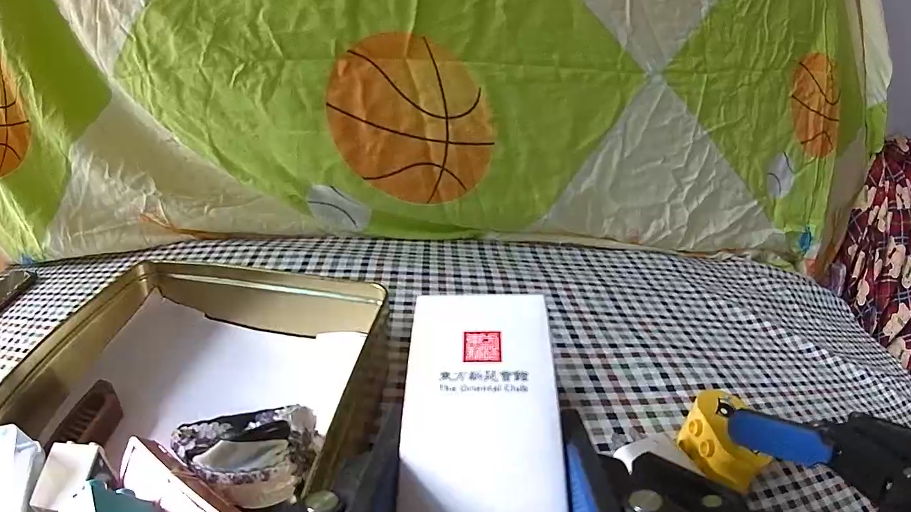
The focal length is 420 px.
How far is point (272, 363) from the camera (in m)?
0.23
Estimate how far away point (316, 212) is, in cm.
38.3
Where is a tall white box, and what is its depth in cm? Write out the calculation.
Location: (481, 454)
Opposite edges: (400, 434), (560, 431)
Size in pixels = sqrt((560 - 400)**2 + (434 - 431)**2) = 160 px
True size ~ 3.9 cm
Depth = focal length * true size / size in pixels = 420 * 3.9 / 160 = 10.2 cm
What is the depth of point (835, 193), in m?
0.51
